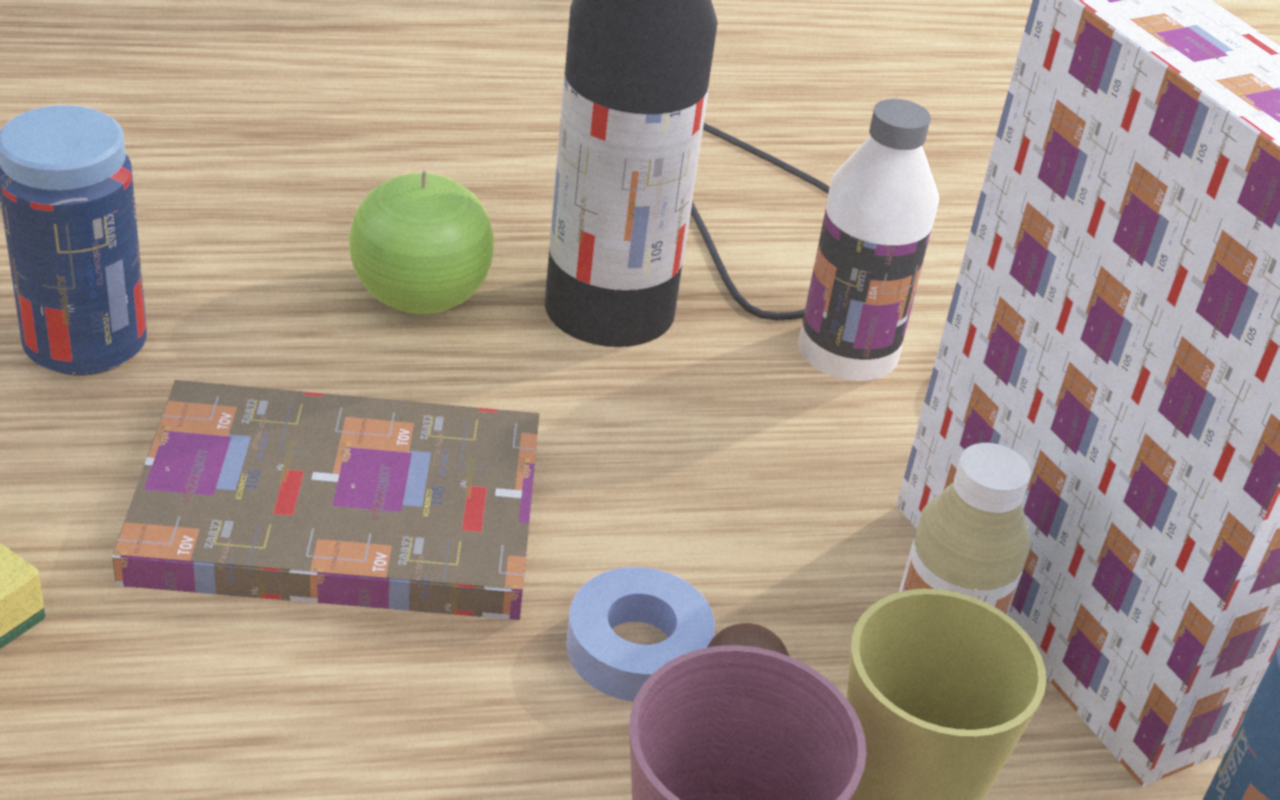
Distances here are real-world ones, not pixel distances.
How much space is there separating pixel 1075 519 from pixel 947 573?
2.61 inches

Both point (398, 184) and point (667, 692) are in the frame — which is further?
point (398, 184)

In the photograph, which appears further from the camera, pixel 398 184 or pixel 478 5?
pixel 478 5

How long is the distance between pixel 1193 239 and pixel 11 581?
51.2 cm

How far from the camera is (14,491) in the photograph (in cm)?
84.5

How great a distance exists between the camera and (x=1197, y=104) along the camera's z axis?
2.146 ft

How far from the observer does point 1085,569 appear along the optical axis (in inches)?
30.54

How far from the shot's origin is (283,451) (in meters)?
0.858

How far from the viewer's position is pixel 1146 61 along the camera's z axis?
67.3cm

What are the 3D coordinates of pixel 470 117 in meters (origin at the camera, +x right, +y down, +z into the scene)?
(-0.112, -0.187, 1.158)

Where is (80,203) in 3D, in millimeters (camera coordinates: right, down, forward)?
(-270, -95, 845)

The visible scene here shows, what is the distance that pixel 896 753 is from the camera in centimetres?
67.5

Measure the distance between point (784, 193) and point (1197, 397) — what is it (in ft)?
1.555

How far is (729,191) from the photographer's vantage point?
1121 millimetres

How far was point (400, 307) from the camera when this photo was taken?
96.4 cm

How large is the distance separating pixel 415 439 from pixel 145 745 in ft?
0.689

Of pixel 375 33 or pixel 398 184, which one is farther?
pixel 375 33
